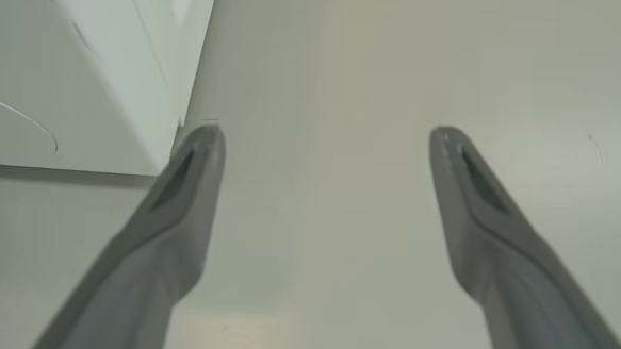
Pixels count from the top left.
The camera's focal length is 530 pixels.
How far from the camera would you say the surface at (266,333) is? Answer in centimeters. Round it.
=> 33 cm
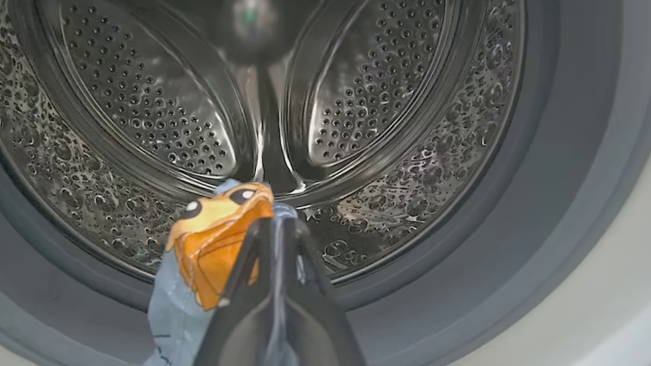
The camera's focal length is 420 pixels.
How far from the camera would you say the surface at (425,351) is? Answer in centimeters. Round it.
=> 23 cm
